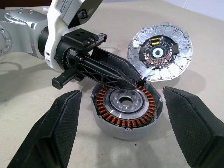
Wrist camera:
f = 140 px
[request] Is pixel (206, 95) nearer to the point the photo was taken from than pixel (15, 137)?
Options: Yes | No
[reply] No
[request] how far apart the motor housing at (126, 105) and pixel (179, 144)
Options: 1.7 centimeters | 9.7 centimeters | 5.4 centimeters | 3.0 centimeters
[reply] 9.7 centimeters
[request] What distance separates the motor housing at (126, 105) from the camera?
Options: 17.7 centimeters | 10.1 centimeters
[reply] 17.7 centimeters
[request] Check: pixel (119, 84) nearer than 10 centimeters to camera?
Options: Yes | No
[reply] No
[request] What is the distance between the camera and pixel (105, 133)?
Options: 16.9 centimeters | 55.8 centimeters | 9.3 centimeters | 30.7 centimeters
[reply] 16.9 centimeters
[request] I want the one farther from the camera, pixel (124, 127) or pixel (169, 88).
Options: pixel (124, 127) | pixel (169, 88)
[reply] pixel (124, 127)
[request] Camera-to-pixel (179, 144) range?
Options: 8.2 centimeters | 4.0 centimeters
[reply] 8.2 centimeters
